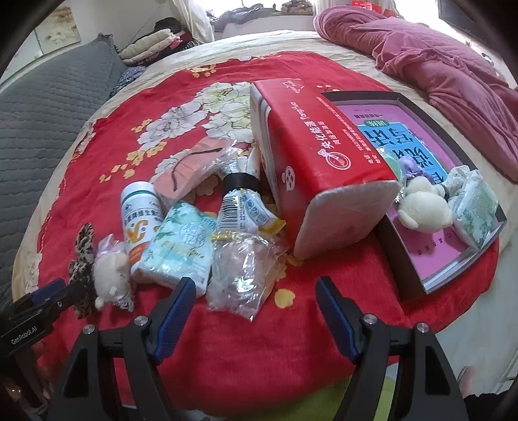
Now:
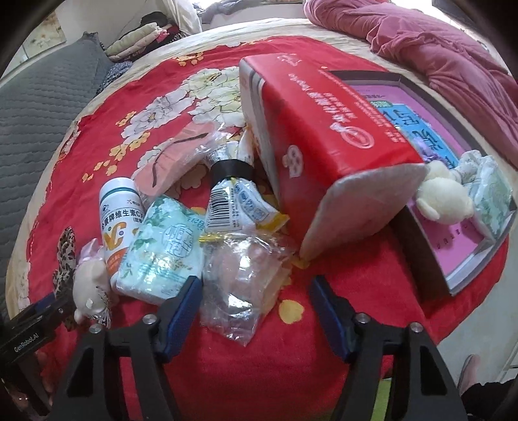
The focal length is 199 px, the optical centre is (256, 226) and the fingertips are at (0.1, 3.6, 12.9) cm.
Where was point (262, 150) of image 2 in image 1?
[266, 166]
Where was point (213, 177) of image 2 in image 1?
[225, 187]
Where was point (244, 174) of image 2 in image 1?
[251, 185]
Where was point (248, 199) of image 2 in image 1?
[253, 206]
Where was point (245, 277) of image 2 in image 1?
[249, 268]
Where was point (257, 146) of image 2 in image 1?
[263, 162]
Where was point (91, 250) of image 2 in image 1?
[109, 244]
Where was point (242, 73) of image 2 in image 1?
[252, 97]
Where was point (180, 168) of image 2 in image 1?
[198, 177]
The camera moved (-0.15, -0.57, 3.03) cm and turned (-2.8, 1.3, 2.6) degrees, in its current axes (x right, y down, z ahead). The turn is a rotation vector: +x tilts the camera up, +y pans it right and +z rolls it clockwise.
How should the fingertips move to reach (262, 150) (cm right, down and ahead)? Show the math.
Same point in image 1: (266, 166)
Lens distortion: small
Without the rotation = (266, 166) rotated by (2.8, -1.3, -2.6) degrees = (259, 155)
Disparity in y = 155 - 150 = 5 px, too small to triangulate
Depth by eye ≈ 15.1 cm
Right of the camera ≈ 0.4 cm
Down from the camera ≈ -6.1 cm
From the fingertips = (right, down, depth) - fingertips = (0.4, -6.1, 15.1) - (0.1, 3.6, 12.9) = (0.3, -9.7, 2.2) cm
If I closed now, would that point be between the fingertips? no
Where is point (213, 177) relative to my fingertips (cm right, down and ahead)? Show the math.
Same point in image 1: (225, 187)
Lens distortion: small
Without the rotation = (225, 187) rotated by (2.8, -1.3, -2.6) degrees = (218, 178)
Disparity in x = 218 - 213 = 5 px, too small to triangulate
Depth by eye ≈ 15.1 cm
Right of the camera ≈ -3.4 cm
Down from the camera ≈ -3.8 cm
From the fingertips = (right, down, depth) - fingertips = (-3.4, -3.8, 15.1) - (0.1, 3.6, 12.9) = (-3.5, -7.4, 2.2) cm
If I closed now, would that point be between the fingertips? no
